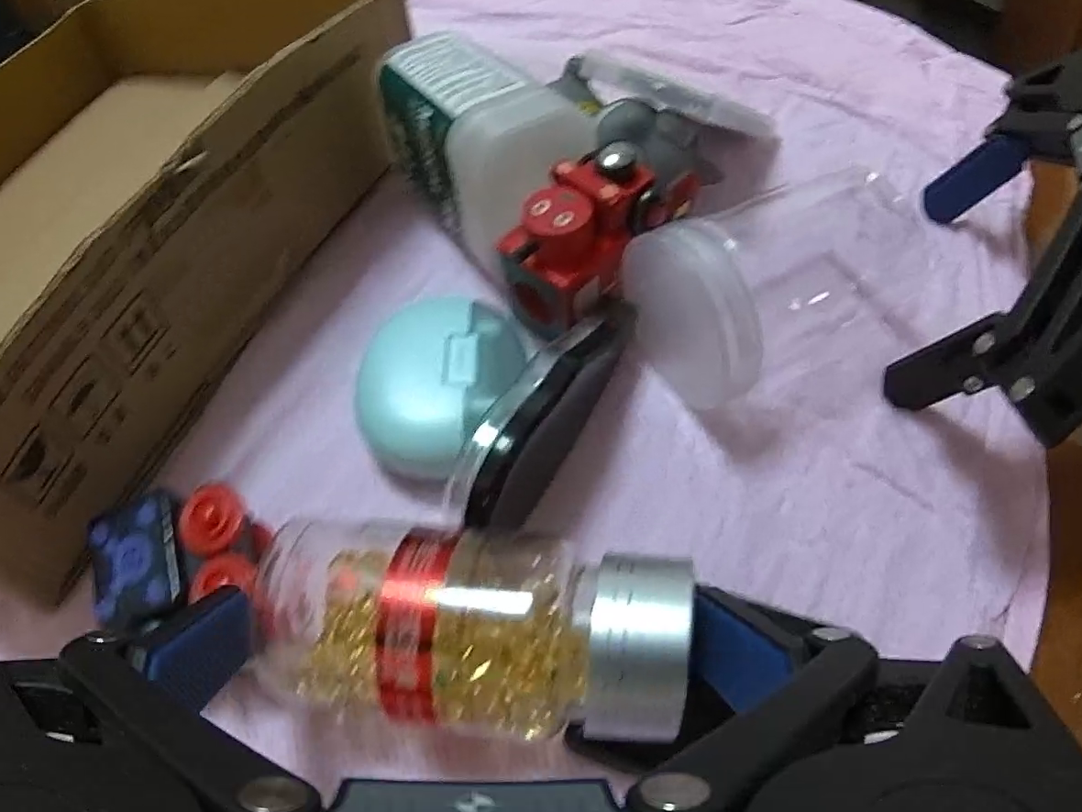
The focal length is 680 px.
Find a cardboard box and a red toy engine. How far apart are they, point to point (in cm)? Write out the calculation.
Cardboard box: at (46, 347), depth ≈ 15.2 cm
Red toy engine: at (565, 251), depth ≈ 18.2 cm
Difference in the image plane ≈ 13.9 cm
Depth difference = 18.2 - 15.2 = 3.0 cm
Total distance = √(difference in the image plane² + depth difference²) = √(13.9² + 3.0²) = 14.2 cm
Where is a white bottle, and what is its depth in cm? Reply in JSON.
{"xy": [479, 135], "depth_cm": 18.4}
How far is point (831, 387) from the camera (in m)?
0.195
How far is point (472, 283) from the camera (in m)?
0.232
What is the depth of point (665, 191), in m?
0.219
